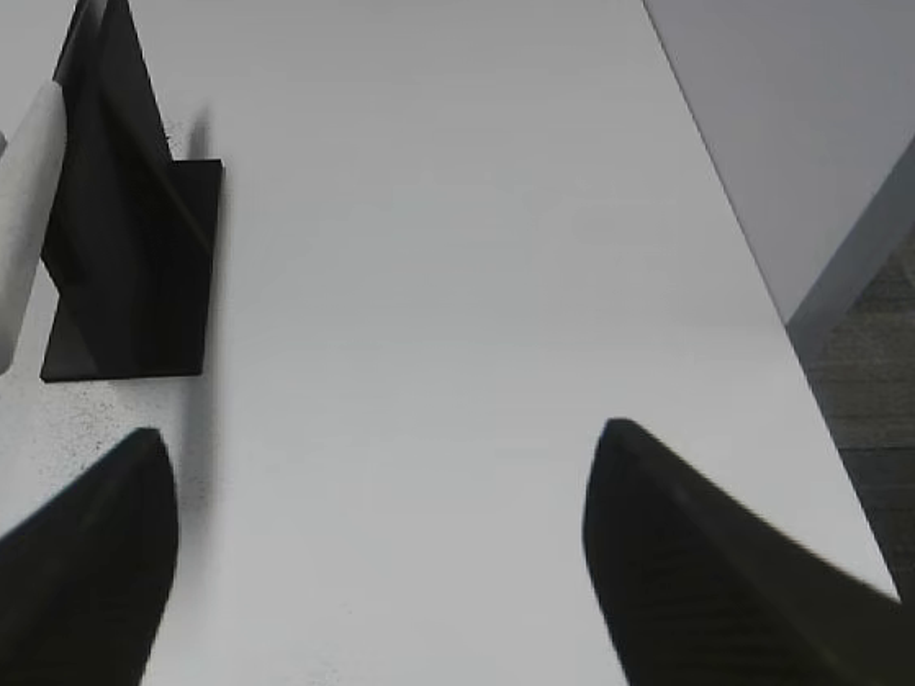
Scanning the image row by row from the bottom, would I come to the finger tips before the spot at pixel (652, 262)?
Yep.
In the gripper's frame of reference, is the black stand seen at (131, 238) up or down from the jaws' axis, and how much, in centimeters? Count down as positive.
5
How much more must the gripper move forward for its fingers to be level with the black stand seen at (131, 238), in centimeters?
28
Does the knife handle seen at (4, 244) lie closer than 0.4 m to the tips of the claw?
Yep.
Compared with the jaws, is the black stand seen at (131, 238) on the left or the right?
left
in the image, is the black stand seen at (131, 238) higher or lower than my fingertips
Higher.
